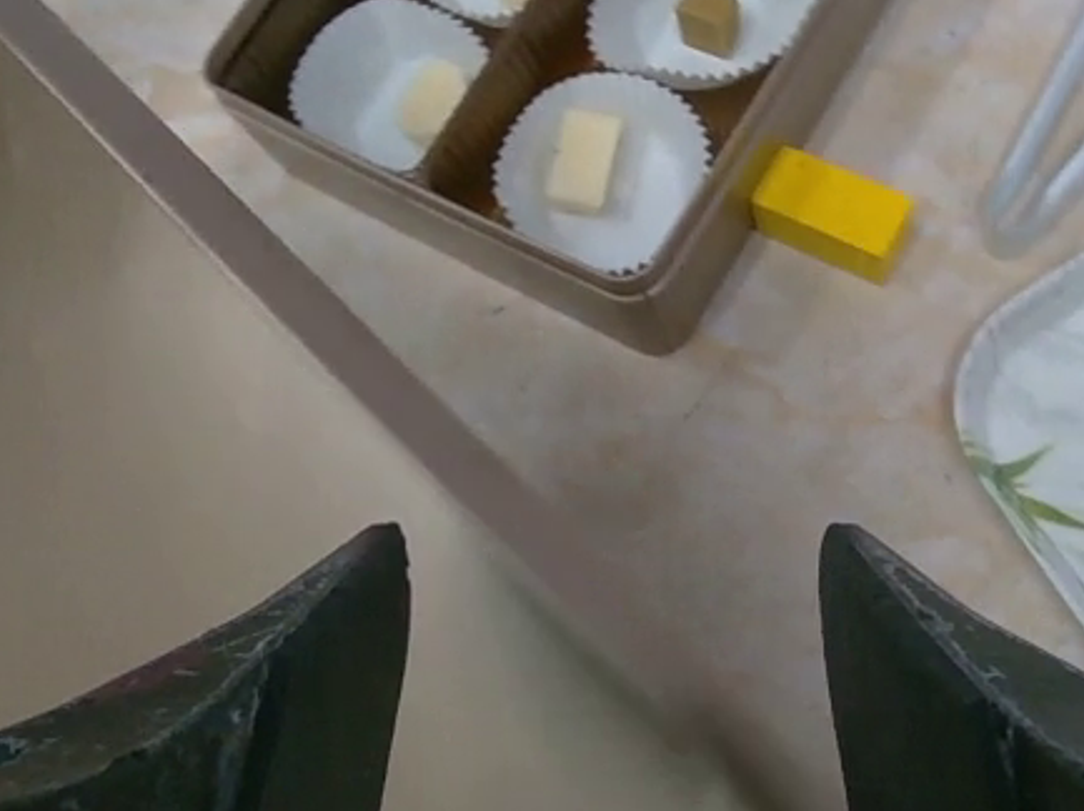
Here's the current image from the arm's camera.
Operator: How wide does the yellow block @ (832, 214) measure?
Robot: 0.031 m
